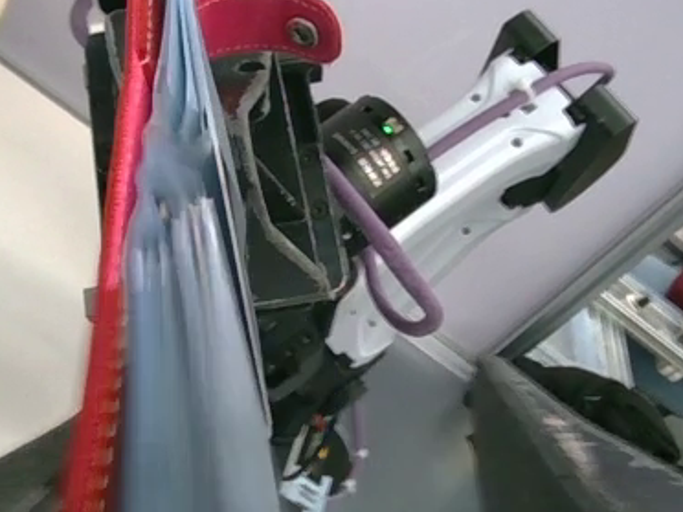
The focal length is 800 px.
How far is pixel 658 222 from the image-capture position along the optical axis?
0.885 meters

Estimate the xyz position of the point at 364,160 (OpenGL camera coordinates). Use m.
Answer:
(0.009, 0.039, -0.329)

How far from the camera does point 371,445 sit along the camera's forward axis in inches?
31.79

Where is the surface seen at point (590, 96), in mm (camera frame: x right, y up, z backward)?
(138, 89, -442)

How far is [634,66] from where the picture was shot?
816 mm

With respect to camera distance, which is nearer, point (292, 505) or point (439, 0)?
point (292, 505)

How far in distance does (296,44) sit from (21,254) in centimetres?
54.6

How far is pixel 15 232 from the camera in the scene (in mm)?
707

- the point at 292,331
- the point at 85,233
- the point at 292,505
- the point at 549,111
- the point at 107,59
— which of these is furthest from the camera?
the point at 85,233

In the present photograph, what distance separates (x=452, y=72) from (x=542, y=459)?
0.793m

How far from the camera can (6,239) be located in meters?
0.692

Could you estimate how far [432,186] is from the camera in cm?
34.3

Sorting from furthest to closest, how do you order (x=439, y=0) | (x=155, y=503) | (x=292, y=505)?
(x=439, y=0) → (x=292, y=505) → (x=155, y=503)

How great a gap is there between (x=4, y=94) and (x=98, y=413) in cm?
82.0

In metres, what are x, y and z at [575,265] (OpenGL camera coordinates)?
(0.275, -0.011, -0.938)

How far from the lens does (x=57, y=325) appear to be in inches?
26.19

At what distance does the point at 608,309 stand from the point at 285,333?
1.196 meters

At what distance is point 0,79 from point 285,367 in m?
0.606

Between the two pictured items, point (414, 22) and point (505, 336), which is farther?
point (505, 336)

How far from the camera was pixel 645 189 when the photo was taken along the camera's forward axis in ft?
2.890

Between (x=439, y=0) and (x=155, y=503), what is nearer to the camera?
(x=155, y=503)

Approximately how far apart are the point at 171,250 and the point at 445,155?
0.335 m

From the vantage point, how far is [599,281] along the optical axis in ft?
3.080
